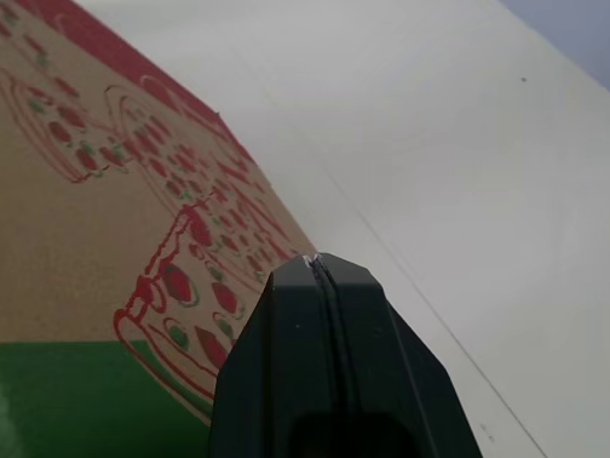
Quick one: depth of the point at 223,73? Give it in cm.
About 39.3 centimeters
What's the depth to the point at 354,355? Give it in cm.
About 6.4 centimeters
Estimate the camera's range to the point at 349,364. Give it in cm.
About 6.4 centimeters
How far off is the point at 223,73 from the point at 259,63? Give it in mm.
About 38 millimeters
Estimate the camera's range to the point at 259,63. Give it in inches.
About 16.3 inches
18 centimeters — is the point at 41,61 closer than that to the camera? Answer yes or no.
Yes
